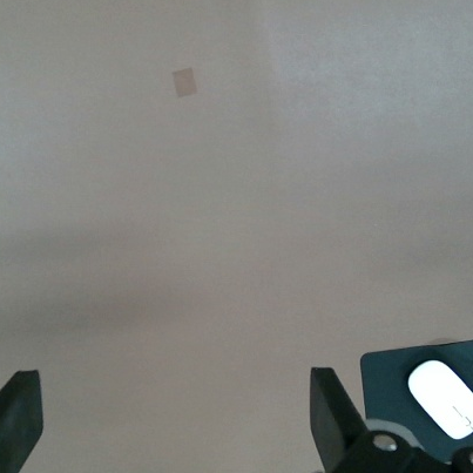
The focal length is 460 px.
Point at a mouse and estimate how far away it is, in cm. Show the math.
Location: (445, 398)
Endpoints: (429, 413), (464, 382)
Size in the image = sqrt((464 - 429)**2 + (413 - 382)**2) = 47 px
Real size ~ 5.7 cm
Distance = focal length * real size / size in the image = 460 * 5.7 / 47 = 55.8 cm
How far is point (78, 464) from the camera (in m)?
0.589
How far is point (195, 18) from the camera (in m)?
0.514
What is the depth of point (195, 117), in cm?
52.9
